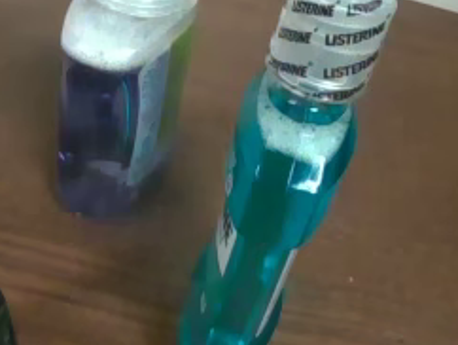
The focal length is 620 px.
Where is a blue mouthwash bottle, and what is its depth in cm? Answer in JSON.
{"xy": [294, 145], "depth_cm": 18.4}
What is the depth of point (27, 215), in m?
0.296
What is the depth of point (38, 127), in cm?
34.4
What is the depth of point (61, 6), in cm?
44.8
